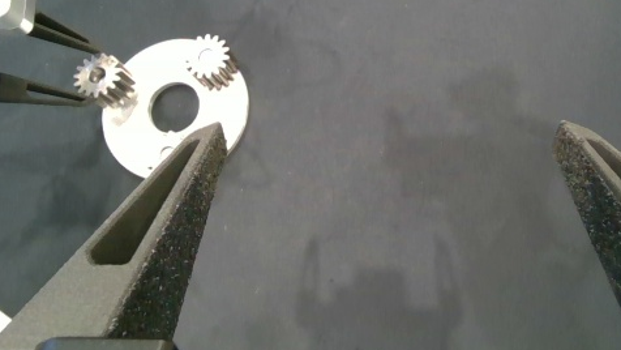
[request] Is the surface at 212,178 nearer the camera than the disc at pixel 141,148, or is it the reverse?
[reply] The surface at 212,178
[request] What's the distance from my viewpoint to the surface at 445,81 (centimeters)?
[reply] 37.6 centimeters
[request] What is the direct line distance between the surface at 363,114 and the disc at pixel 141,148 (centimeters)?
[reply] 20.5 centimeters
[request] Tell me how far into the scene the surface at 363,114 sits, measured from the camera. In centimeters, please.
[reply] 38.2 centimeters
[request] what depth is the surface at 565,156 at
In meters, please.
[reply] 0.112 meters
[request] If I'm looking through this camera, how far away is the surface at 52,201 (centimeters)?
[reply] 41.0 centimeters
